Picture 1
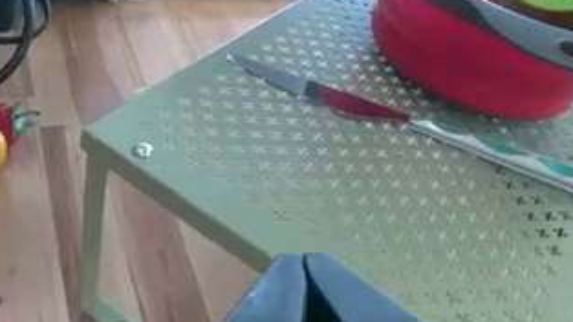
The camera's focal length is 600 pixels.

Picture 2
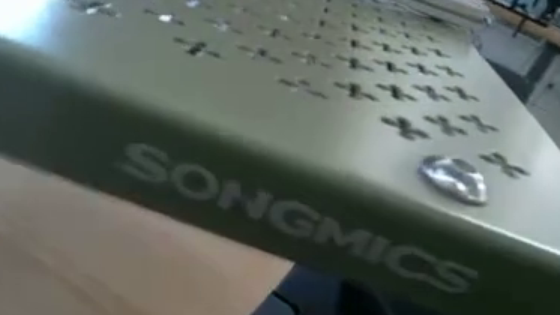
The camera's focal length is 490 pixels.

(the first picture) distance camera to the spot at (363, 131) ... 32.7 centimetres
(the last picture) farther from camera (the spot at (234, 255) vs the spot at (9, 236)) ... the spot at (234, 255)
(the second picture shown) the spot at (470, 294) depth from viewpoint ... 5.7 centimetres
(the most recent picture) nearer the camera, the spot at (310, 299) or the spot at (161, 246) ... the spot at (310, 299)
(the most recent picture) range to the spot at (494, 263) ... 5.5 centimetres
